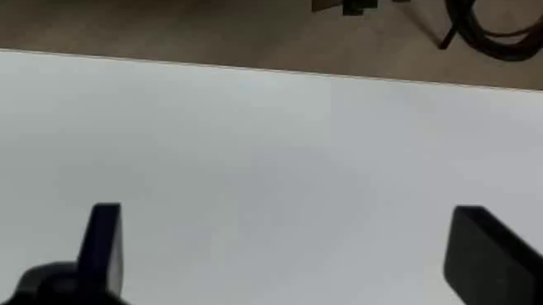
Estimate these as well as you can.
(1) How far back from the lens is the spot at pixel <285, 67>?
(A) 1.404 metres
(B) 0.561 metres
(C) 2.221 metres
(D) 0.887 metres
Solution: (A) 1.404 metres
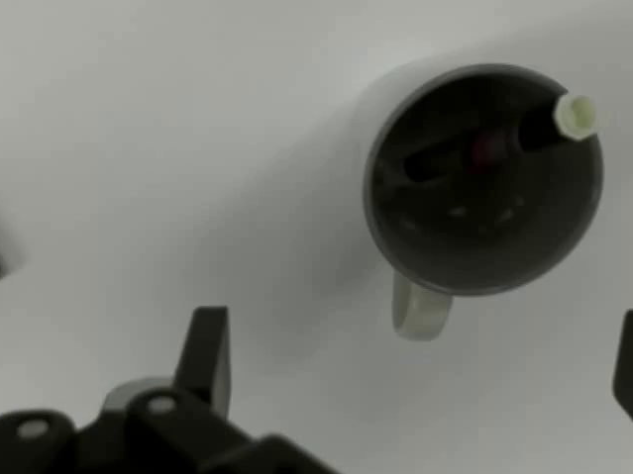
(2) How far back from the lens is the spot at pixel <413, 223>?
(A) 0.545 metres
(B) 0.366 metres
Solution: (B) 0.366 metres
